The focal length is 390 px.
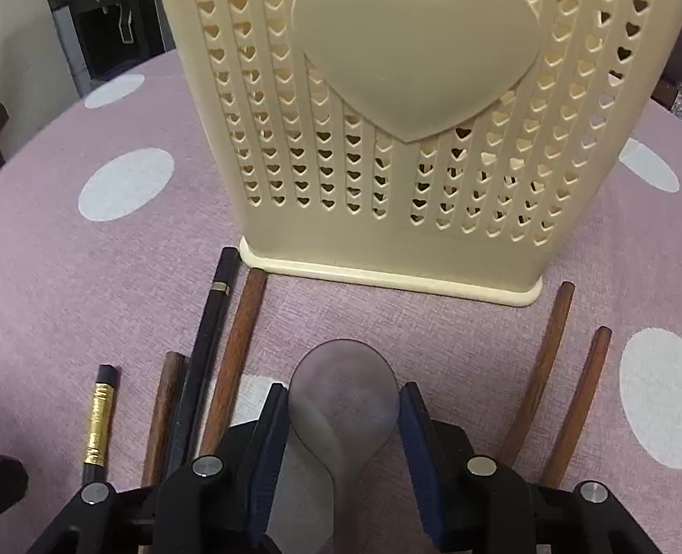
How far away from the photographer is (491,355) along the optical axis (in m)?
0.14

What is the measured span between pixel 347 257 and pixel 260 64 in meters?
0.08

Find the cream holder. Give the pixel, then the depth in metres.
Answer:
[418,100], 0.089 metres

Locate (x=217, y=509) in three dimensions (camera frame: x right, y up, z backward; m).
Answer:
(-0.025, -0.046, -0.063)

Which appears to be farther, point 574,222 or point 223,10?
point 574,222

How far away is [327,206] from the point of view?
132mm

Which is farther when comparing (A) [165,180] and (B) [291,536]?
(A) [165,180]

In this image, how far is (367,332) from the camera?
143 millimetres

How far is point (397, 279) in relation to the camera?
0.15 meters

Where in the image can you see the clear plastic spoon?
[346, 412]

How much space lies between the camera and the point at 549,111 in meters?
0.08

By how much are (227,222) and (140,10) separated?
72.0cm

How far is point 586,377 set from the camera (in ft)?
0.41

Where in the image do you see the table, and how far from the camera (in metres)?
(468, 394), 0.127 metres

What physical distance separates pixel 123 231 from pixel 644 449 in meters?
0.27

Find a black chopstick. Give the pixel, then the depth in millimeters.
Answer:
[209,356], 135 millimeters

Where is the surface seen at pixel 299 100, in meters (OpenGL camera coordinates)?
(-0.011, 0.048, -0.096)

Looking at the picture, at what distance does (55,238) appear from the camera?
0.18 m

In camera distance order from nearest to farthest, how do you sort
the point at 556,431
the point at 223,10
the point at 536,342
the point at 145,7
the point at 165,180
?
the point at 223,10
the point at 556,431
the point at 536,342
the point at 165,180
the point at 145,7

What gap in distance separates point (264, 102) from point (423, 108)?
43 millimetres

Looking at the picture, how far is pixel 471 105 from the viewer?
3.40 inches
